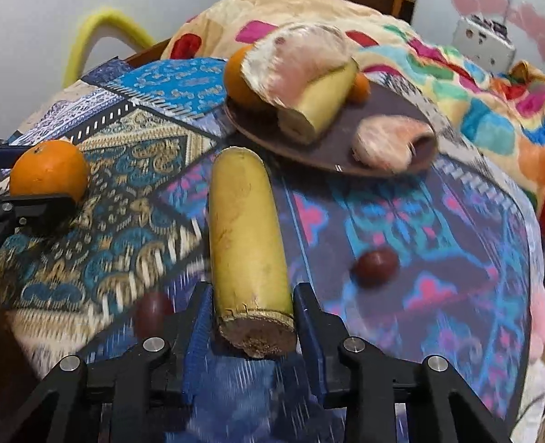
<question>Would point 173,442 be more than 5 centimetres from the camera in this shot?
Options: No | Yes</question>
<answer>Yes</answer>
<question>Quick one: point 313,341 or point 67,324, which is farther out from the camera?
Options: point 67,324 | point 313,341</question>
<answer>point 67,324</answer>
<question>Of the two, point 432,225 and point 359,103, which is closest to the camera?
Options: point 432,225 | point 359,103</question>
<answer>point 432,225</answer>
<question>What is the direct line distance between point 277,63 and point 173,442?
Options: 23 centimetres | 47 centimetres</question>
<answer>23 centimetres</answer>
